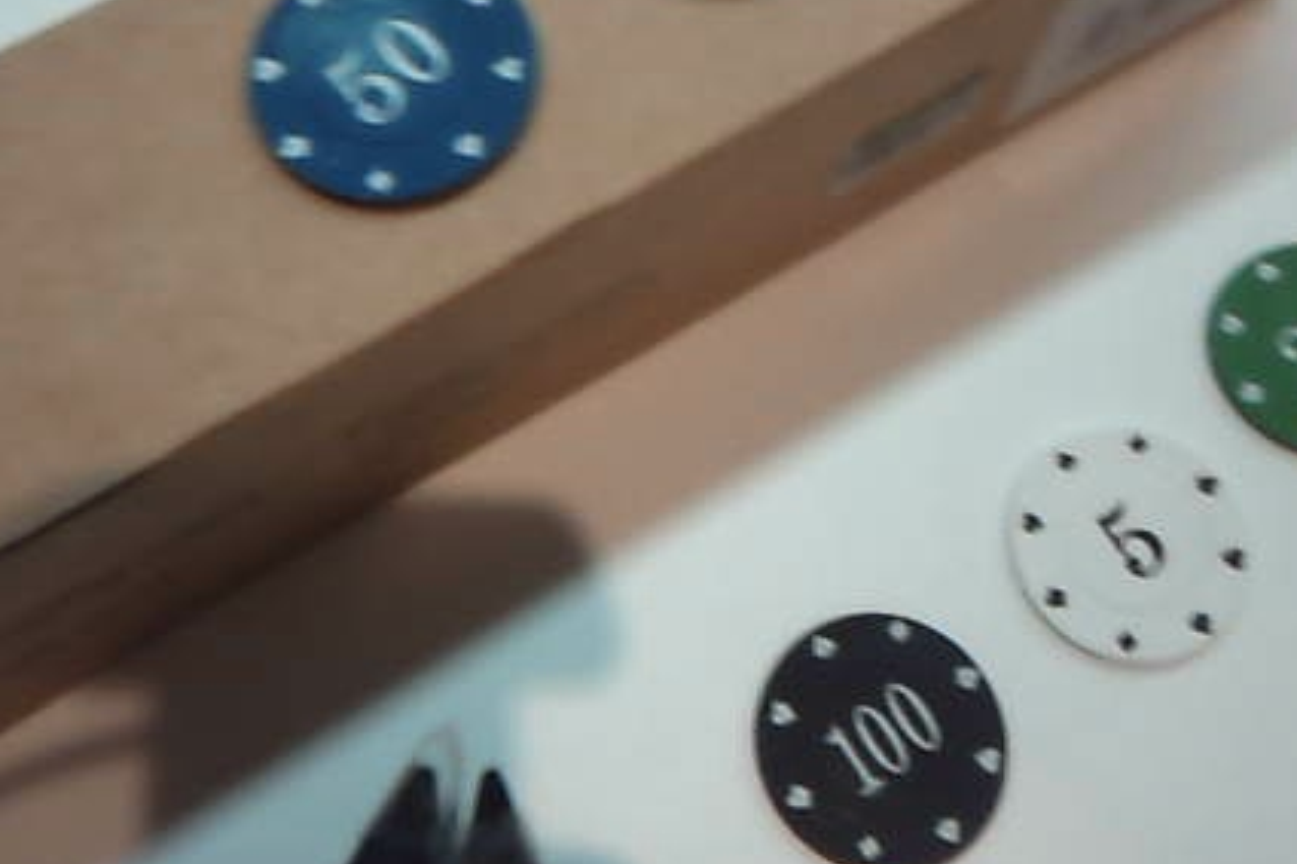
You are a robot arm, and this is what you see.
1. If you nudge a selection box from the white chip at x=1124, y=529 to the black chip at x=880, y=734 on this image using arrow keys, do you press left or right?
left
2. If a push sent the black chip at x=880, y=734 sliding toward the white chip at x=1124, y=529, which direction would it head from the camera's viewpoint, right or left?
right
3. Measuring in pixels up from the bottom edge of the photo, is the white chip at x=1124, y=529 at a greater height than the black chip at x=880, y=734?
yes
